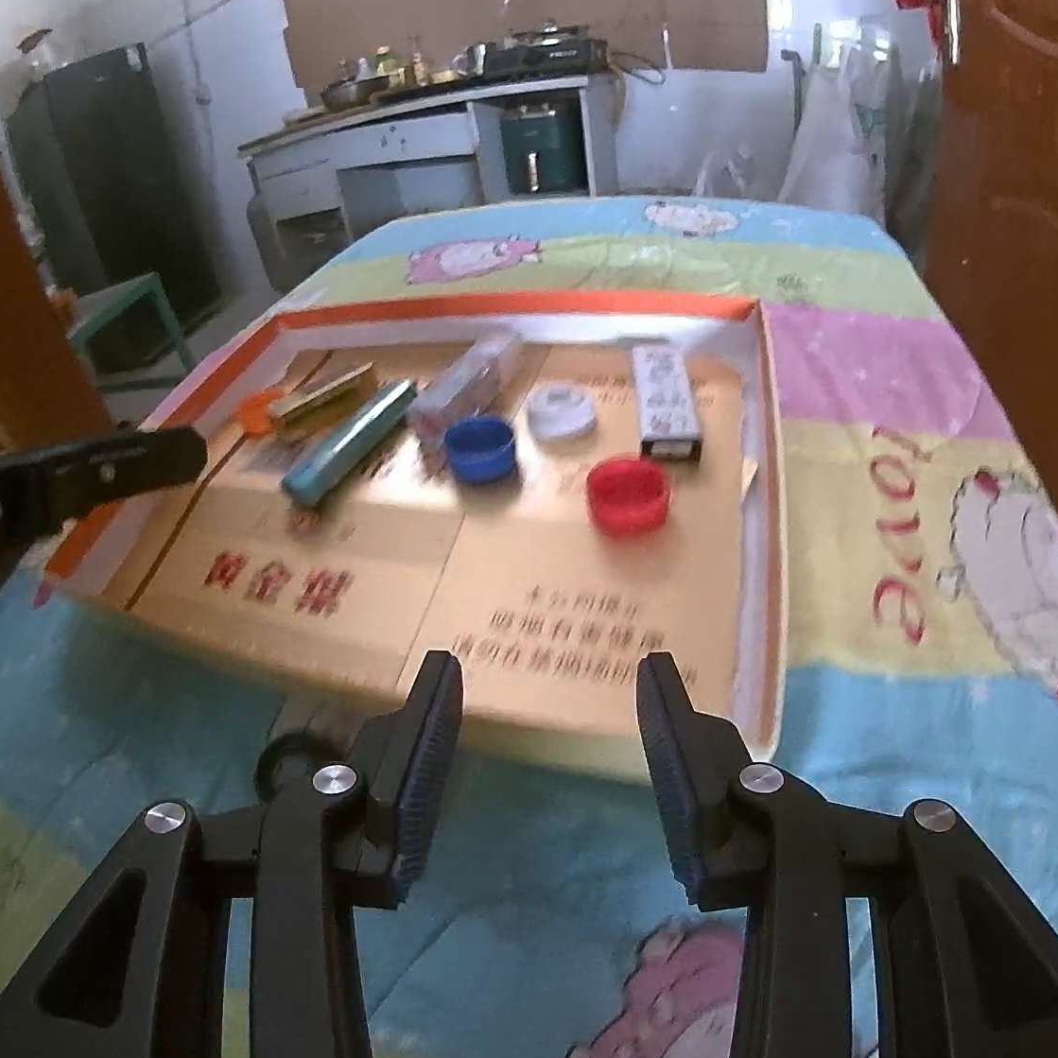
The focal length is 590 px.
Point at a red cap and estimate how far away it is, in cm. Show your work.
Position in the image: (624, 489)
Edges: (587, 495), (669, 495)
Span in the image = 669 - 587 = 82 px
Physical span ~ 3.0 cm
Depth = focal length * physical span / span in the image = 590 * 3.0 / 82 = 21.6 cm
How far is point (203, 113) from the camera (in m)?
1.841
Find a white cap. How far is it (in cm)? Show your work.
Position in the image: (562, 412)
Edges: (527, 416), (594, 406)
Span in the image = sqrt((594 - 527)**2 + (416 - 406)**2) = 68 px
Physical span ~ 2.8 cm
Depth = focal length * physical span / span in the image = 590 * 2.8 / 68 = 24.3 cm
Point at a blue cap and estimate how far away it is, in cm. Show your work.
Position in the image: (477, 446)
Edges: (447, 455), (516, 444)
Span in the image = sqrt((516 - 447)**2 + (455 - 444)**2) = 70 px
Physical span ~ 2.9 cm
Depth = focal length * physical span / span in the image = 590 * 2.9 / 70 = 24.4 cm
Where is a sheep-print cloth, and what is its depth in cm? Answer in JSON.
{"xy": [546, 959], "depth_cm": 11.4}
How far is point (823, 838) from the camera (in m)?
0.065
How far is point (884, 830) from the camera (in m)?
0.067
